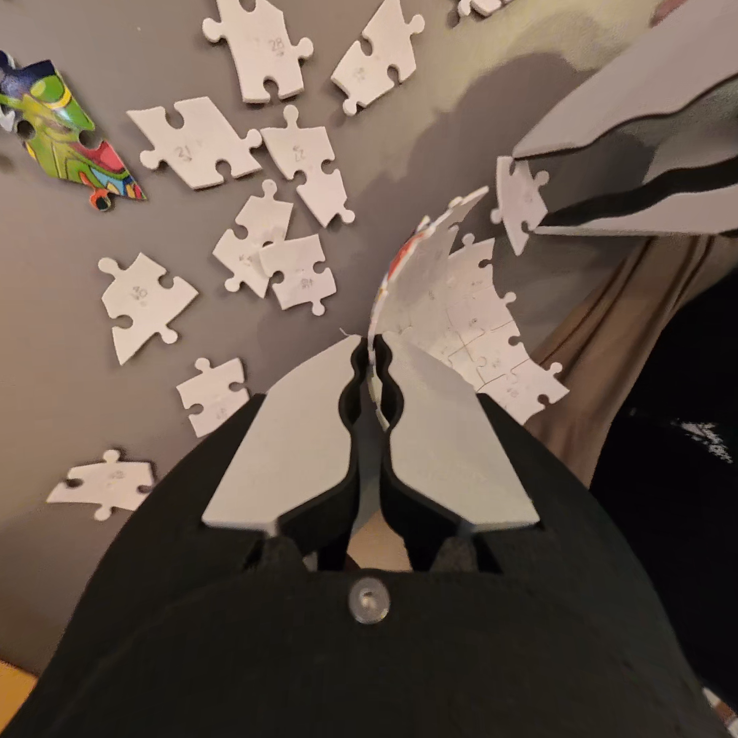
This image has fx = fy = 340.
Operator: What's the z-distance of the spot at (178, 309) from the camera in metres?
Robot: Close to 0.137 m.
Operator: Relative to the spot at (327, 479), how far back does the spot at (241, 318) sit in metres?
Robot: Close to 0.078 m.
Operator: From the camera, how far is the spot at (226, 146) in metres?
Robot: It's 0.126 m away.
Operator: Tell me how far into the scene the spot at (3, 472) sits, measured from the camera. Answer in metres.
Robot: Close to 0.136 m.
Operator: I wonder if the spot at (512, 487) is further away from the camera than the spot at (666, 548). (yes/no)
Robot: No.
